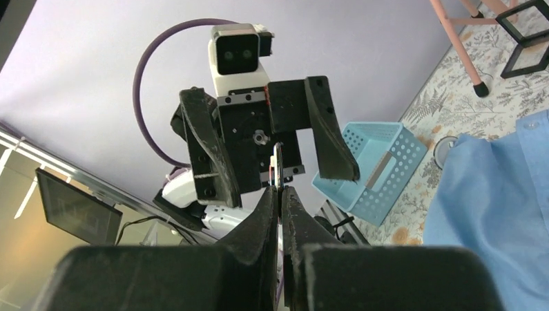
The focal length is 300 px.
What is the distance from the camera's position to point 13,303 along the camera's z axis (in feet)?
8.460

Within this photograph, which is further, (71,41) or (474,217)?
(71,41)

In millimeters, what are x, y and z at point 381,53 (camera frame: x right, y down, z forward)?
(294, -280, 810)

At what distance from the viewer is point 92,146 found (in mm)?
809

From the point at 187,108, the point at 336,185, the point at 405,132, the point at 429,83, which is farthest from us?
the point at 336,185

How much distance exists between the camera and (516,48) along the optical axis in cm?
51.0

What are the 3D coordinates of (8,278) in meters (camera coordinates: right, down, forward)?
(-2.207, 1.018, 2.517)

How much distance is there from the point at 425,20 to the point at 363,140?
1.192ft

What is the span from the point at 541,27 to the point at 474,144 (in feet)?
1.149

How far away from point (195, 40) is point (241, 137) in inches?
22.33

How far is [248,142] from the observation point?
283 millimetres

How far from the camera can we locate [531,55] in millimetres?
481

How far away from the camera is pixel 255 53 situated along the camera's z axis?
0.959 ft

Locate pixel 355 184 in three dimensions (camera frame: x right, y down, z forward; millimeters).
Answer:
(216, 76, 786)

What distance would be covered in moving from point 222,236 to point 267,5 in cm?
63.9

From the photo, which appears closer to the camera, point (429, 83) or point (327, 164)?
point (327, 164)

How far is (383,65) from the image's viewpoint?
2.686ft

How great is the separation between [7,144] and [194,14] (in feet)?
1.901

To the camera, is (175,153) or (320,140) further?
(175,153)

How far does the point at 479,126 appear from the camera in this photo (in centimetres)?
50.3

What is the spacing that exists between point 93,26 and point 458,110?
850 millimetres

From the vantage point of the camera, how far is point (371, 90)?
32.83 inches

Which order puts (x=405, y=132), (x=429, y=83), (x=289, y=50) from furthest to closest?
(x=289, y=50), (x=429, y=83), (x=405, y=132)
